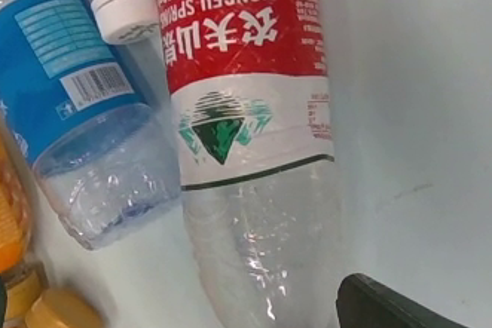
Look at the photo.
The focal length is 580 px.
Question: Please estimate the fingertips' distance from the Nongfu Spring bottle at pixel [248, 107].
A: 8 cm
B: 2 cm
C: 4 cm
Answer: A

